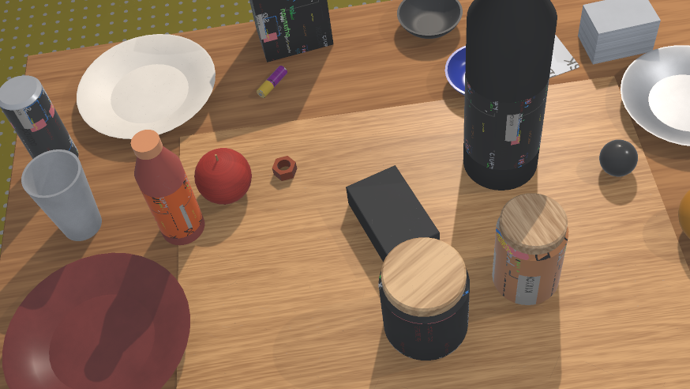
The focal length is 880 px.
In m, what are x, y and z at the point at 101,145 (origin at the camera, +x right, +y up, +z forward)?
(-0.314, 0.064, 1.129)

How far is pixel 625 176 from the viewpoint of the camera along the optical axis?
3.350ft

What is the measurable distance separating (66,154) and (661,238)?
67.2 cm

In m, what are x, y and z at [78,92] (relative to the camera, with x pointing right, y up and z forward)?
(-0.352, 0.135, 1.158)

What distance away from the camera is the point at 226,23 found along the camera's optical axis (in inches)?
85.56

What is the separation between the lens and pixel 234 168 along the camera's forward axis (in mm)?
1011

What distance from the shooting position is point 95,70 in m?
1.183

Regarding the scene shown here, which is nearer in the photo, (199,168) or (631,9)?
(199,168)

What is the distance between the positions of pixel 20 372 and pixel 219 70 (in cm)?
47.1

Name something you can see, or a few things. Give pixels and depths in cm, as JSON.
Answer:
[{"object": "ball", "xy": [618, 157], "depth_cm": 99.1}, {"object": "box", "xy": [389, 210], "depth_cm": 98.1}, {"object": "block", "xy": [618, 28], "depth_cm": 108.8}, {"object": "plate", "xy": [145, 85], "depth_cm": 117.8}]

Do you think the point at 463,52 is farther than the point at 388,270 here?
Yes

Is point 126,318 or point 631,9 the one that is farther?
point 631,9

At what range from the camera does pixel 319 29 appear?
1165 millimetres

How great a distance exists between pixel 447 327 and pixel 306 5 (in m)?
0.485

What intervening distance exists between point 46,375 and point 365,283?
0.356 m

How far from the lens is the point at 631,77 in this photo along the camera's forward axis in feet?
3.563

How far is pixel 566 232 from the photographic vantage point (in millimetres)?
870

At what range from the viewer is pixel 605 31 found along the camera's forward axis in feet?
3.565
